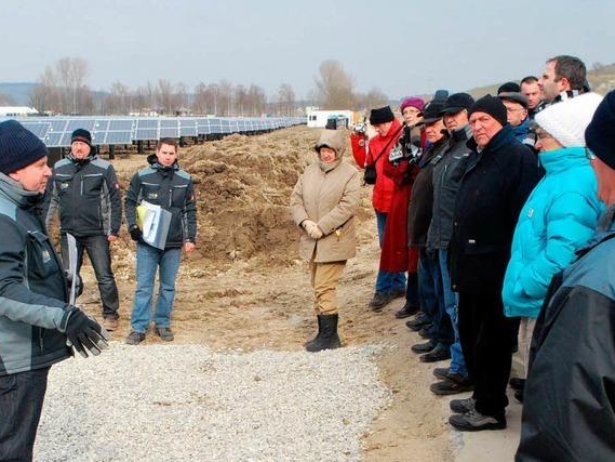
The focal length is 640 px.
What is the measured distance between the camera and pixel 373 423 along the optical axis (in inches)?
193

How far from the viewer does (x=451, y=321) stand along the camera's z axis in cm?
546

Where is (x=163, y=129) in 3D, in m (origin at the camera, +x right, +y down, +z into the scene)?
(-6.97, -4.92, 31.19)

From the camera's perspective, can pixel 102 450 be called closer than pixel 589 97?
No

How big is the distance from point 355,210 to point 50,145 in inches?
583

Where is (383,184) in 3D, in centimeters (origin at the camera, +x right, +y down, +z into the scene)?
(86, -53, 735)

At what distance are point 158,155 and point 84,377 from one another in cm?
259

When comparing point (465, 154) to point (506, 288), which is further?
point (465, 154)

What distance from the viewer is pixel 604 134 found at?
1.76 m

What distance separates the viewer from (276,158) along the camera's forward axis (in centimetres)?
1846

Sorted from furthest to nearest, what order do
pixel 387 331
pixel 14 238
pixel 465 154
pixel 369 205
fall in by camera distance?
pixel 369 205 → pixel 387 331 → pixel 465 154 → pixel 14 238

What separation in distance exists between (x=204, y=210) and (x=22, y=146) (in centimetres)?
1050

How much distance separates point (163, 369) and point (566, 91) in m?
4.35

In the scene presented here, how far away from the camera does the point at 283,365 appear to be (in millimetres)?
6327

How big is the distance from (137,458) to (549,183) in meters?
3.25

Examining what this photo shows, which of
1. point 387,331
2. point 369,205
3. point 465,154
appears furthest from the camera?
point 369,205

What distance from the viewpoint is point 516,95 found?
5479mm

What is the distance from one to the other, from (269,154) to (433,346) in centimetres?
1346

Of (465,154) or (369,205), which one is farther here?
(369,205)

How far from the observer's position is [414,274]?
22.9ft

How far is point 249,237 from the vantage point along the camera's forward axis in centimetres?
1242

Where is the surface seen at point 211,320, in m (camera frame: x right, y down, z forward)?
(-1.26, 1.17, 8.41)

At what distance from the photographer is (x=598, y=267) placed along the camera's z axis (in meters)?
1.63
